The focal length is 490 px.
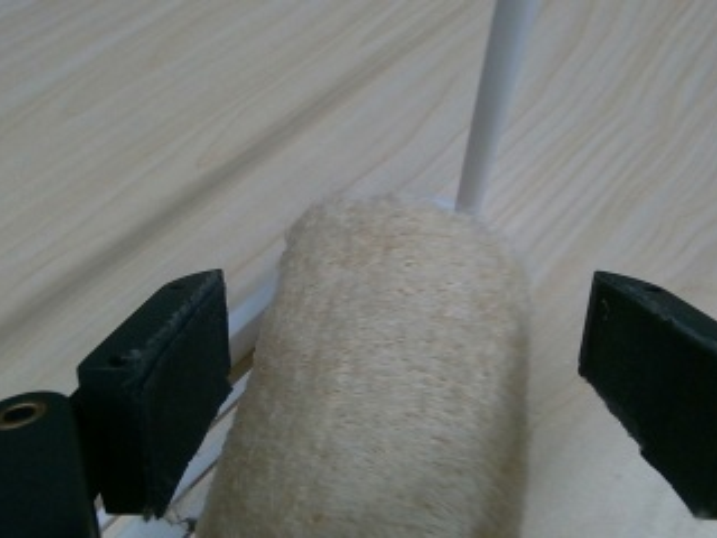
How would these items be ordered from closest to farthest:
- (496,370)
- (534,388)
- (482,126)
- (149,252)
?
(496,370) → (482,126) → (534,388) → (149,252)

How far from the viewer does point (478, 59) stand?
22.2 centimetres

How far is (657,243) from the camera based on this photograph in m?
0.171

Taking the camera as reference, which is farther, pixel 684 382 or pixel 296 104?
pixel 296 104

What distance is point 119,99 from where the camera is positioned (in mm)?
216

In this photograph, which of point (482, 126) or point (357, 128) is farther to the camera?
point (357, 128)

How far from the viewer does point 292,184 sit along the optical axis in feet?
0.622

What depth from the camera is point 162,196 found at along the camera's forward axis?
189 millimetres

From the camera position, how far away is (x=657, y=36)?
0.225 m

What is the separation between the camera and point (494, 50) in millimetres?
100

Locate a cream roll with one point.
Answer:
(393,370)

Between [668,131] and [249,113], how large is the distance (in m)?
0.175

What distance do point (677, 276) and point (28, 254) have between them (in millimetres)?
230

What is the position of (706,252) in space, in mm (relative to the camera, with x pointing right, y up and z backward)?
(122, 6, -169)

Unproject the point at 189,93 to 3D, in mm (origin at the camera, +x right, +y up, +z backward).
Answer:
(-75, 78, -217)

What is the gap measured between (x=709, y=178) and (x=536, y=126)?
0.068 meters

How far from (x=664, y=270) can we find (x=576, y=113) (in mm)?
77

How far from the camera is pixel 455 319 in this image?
92 millimetres
